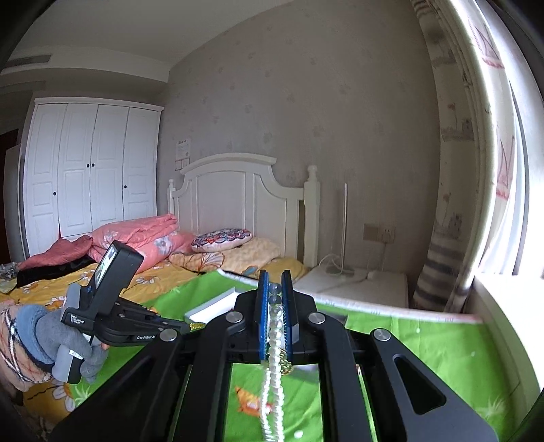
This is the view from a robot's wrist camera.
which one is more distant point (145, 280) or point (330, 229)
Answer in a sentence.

Point (330, 229) sits farther back.

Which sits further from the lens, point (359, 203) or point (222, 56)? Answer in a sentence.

Point (222, 56) is deeper.

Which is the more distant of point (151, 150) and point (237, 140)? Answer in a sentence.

Point (151, 150) is the more distant one.

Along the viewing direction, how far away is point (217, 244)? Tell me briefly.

Roughly 1112 mm from the viewpoint.

